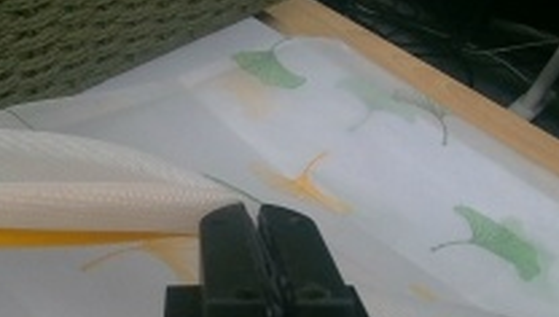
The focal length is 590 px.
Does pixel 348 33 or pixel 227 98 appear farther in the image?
pixel 348 33

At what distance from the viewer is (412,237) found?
1.028ft

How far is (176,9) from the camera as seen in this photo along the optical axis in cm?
36.4

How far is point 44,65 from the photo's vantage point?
0.987 ft

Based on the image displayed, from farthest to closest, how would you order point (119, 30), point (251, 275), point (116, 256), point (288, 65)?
1. point (288, 65)
2. point (119, 30)
3. point (116, 256)
4. point (251, 275)

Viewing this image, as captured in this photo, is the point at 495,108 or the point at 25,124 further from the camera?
the point at 495,108

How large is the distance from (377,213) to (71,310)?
0.551 feet

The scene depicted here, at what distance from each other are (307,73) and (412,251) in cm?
14.5

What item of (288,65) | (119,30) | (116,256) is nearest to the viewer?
(116,256)

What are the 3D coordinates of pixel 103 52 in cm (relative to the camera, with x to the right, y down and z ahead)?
(-10.2, -6.1, 33.3)

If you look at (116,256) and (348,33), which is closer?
(116,256)

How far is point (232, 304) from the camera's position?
0.079 metres

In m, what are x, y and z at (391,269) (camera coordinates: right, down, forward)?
(0.054, 0.056, 0.294)

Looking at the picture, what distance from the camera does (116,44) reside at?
0.337 m

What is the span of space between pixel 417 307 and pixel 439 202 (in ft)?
0.256

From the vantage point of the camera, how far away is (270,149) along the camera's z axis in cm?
33.5

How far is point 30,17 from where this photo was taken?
279mm

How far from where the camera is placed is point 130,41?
346 millimetres

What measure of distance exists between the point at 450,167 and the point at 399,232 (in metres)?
0.071

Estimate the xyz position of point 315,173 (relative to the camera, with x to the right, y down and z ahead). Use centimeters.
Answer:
(1.9, 0.9, 33.0)

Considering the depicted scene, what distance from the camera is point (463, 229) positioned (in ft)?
1.076

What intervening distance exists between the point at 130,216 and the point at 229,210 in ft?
0.104

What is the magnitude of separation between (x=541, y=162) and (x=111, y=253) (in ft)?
0.922
